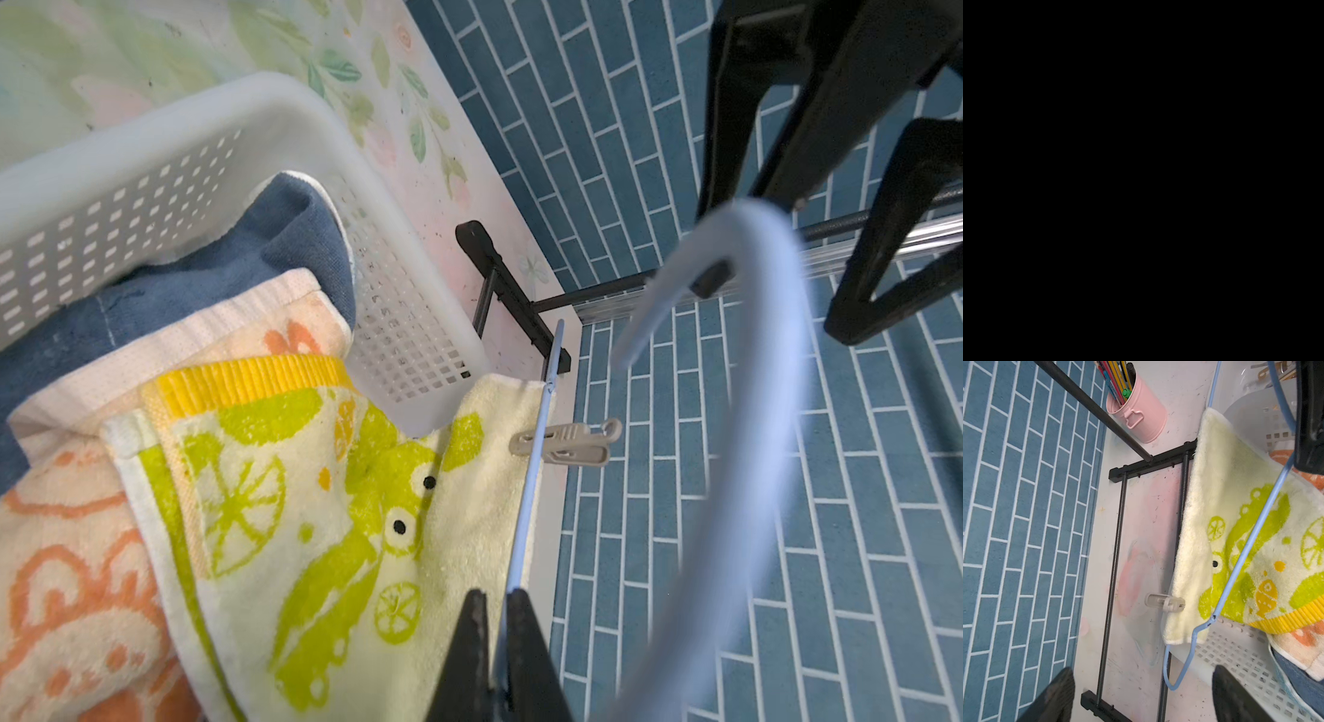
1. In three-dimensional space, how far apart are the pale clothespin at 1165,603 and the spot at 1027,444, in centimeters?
Straight line: 52.0 cm.
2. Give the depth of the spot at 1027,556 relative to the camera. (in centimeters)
I'd say 51.2 cm.
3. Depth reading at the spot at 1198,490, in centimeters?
That's 25.4 cm.
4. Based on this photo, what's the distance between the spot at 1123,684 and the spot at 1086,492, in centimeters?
Straight line: 51.0 cm.
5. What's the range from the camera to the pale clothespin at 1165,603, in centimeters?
That's 23.9 cm.
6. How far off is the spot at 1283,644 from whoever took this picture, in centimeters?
About 23.0 cm from the camera.
